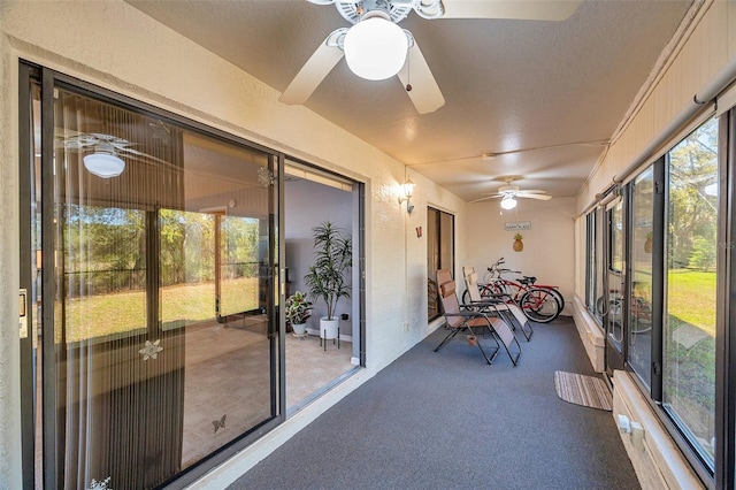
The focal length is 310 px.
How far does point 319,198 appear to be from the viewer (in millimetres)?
4895

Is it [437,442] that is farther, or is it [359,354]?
[359,354]

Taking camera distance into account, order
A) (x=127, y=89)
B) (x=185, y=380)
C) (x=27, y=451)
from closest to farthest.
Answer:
(x=27, y=451) < (x=127, y=89) < (x=185, y=380)

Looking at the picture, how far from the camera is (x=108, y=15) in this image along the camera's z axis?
4.46 feet

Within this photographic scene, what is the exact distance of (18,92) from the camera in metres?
1.19

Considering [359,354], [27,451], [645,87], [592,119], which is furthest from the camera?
[359,354]

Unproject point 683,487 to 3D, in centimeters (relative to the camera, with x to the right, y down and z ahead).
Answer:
(133, 102, 133)

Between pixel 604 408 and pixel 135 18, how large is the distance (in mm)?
4089

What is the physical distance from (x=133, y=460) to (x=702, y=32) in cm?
319

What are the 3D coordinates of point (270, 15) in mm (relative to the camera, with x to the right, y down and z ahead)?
(-454, -1073, 1468)

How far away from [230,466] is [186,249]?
4.32 ft

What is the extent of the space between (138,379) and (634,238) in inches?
138

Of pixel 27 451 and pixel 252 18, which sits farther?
pixel 252 18

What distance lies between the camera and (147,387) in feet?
5.09

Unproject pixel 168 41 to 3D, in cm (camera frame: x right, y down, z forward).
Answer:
(-100, -101, 157)

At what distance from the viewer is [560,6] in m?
0.94

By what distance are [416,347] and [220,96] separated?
3.73 metres

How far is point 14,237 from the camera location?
1.14m

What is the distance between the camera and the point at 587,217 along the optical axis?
203 inches

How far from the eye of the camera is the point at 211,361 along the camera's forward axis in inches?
74.7

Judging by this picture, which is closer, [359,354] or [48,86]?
[48,86]

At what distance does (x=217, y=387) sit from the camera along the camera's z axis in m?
1.95

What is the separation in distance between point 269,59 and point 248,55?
0.11 m
